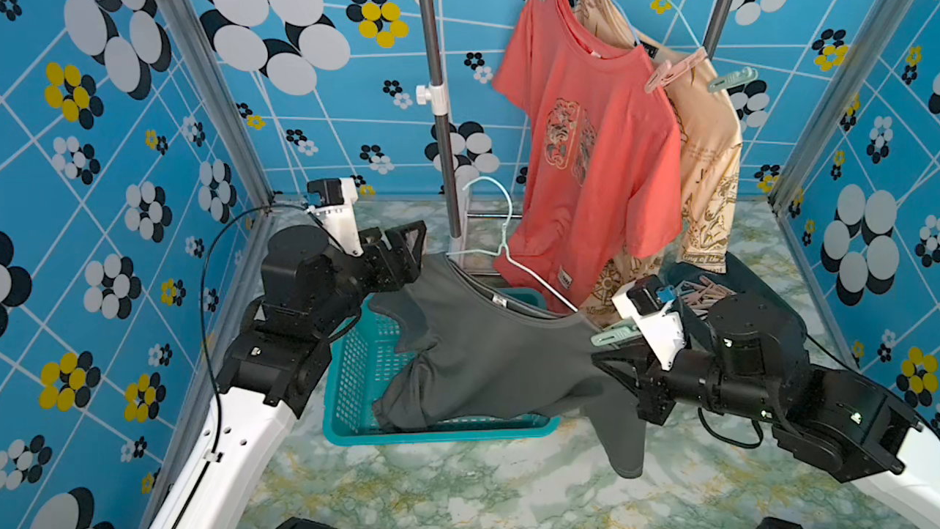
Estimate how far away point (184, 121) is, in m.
0.968
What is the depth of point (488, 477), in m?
0.849
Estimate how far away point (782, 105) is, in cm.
107.5
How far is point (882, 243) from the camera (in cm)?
95.1
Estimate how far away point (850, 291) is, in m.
1.042
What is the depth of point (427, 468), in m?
0.855
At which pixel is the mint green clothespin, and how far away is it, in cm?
(724, 83), 62.2 cm
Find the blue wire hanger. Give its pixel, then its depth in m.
(631, 24), 0.772 m
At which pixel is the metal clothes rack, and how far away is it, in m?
(434, 96), 0.826 m
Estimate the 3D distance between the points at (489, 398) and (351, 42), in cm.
68.4
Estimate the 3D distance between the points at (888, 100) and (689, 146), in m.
0.510
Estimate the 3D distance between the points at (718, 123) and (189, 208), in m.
0.892
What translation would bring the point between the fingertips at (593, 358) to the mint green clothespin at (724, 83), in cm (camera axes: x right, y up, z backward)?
14.7, 32.2, 2.2
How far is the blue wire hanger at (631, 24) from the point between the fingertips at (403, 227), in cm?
43.6
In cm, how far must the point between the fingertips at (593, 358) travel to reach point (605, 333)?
4.7
